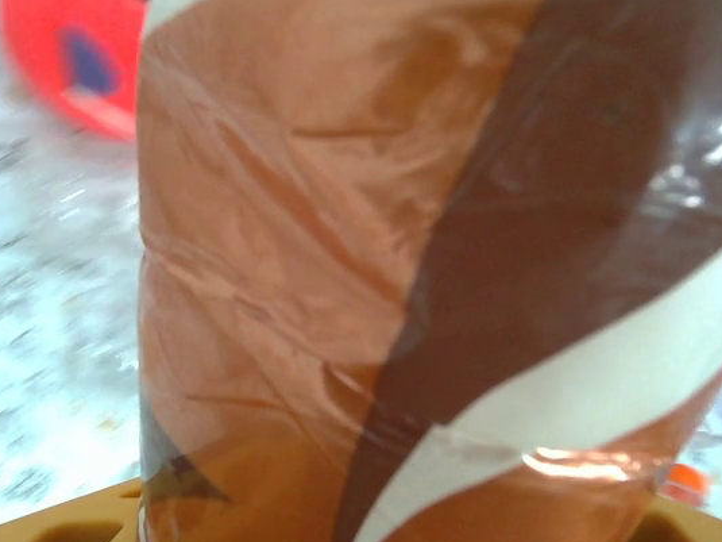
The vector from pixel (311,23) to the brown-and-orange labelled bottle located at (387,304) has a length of 2.9 centimetres.
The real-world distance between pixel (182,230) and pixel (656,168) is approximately 4.7 centimetres.
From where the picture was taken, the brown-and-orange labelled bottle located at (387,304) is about 5.1 centimetres away.
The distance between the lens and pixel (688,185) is 4.9 centimetres.
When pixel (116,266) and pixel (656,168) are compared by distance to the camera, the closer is pixel (656,168).
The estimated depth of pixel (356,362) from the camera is 5.1 centimetres.
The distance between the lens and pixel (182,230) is 5.8 centimetres.
